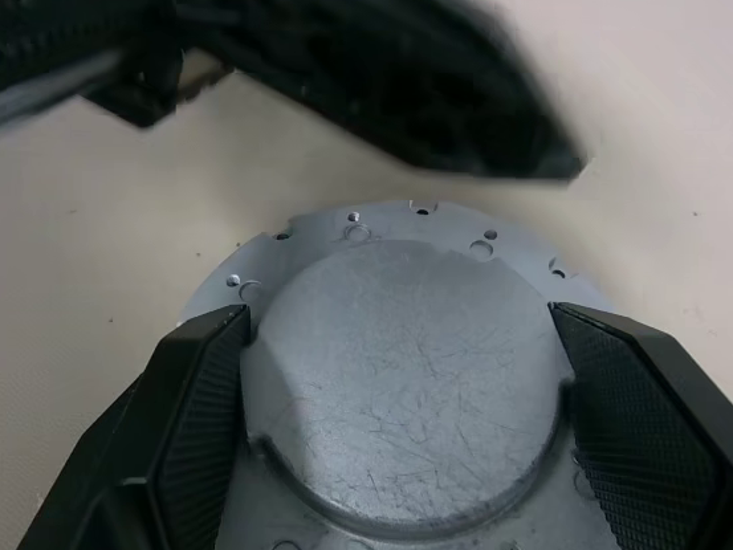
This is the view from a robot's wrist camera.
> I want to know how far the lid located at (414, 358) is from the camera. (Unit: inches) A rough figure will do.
4
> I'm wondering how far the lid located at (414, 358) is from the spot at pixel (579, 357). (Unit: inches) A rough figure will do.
1
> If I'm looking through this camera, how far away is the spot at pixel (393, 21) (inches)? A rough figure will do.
3
